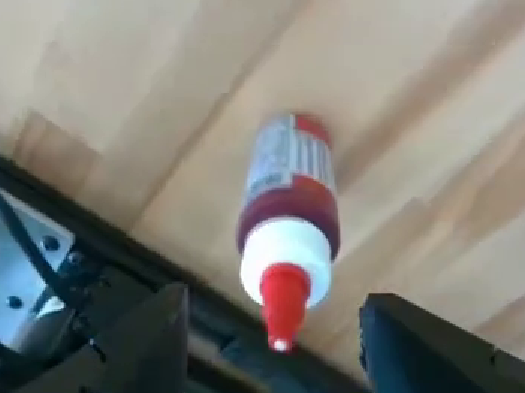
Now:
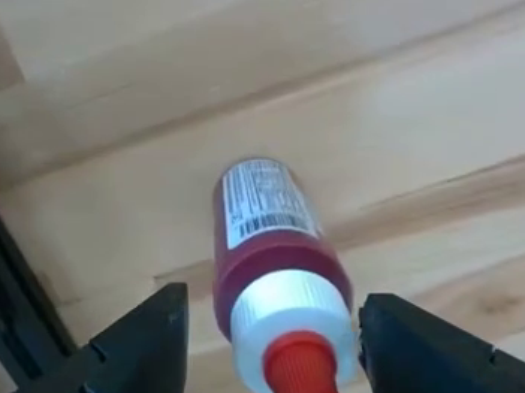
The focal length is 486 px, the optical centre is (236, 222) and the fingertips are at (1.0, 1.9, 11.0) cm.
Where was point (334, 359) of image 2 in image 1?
[308, 286]
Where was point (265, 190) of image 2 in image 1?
[265, 153]
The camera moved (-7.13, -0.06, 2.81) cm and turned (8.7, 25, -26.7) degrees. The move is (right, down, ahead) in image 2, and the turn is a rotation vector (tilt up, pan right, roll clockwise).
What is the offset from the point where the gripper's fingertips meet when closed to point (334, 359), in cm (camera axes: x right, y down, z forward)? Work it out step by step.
Match in image 1: (308, 286)
Lens distortion: small
With the camera's turn undone = (308, 286) rotated by (-8.7, -25, 26.7) degrees = (39, 343)
Parallax in x = 39 - 334 = -295 px
Pixels from centre = 39 - 236 = -197 px
Depth = (focal length * move right - pixels from centre * move ahead) / parallax = (486 * (-7.13) - (-197) * 2.81) / (-295) = (-3465.18 - (-553.57)) / (-295) = -2911.61 / (-295) = 9.9 cm
Right of the camera = (x - centre x) * depth / focal length = (334 - 236) * 9.9 / 486 = 2.0 cm
Down from the camera = (y - centre y) * depth / focal length = (359 - 222) * 9.9 / 486 = 2.8 cm
From the fingertips = (right, down, depth) - fingertips = (2.0, 2.8, 9.9) - (1.0, 1.9, 11.0) = (1.0, 0.9, -1.1) cm
Would closing now pinch that exact spot? yes
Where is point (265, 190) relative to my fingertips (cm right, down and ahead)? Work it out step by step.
Match in image 1: (265, 153)
Lens distortion: small
With the camera's turn undone = (265, 153) rotated by (-8.7, -25, 26.7) degrees = (65, 194)
Parallax in x = 65 - 265 = -200 px
Pixels from centre = 65 - 236 = -171 px
Depth = (focal length * move right - pixels from centre * move ahead) / parallax = (486 * (-7.13) - (-171) * 2.81) / (-200) = (-3465.18 - (-480.51)) / (-200) = -2984.67 / (-200) = 14.9 cm
Right of the camera = (x - centre x) * depth / focal length = (265 - 236) * 14.9 / 486 = 0.9 cm
Down from the camera = (y - centre y) * depth / focal length = (190 - 222) * 14.9 / 486 = -1.0 cm
From the fingertips = (right, down, depth) - fingertips = (0.9, -1.0, 14.9) - (1.0, 1.9, 11.0) = (-0.1, -2.9, 3.9) cm
Would closing now pinch that exact spot? no
